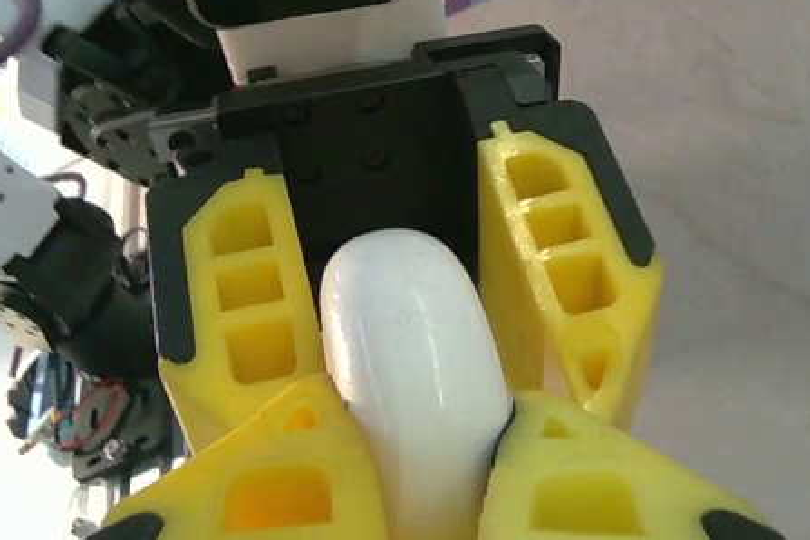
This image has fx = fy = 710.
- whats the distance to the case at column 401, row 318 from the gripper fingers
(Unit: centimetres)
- 2.1 centimetres
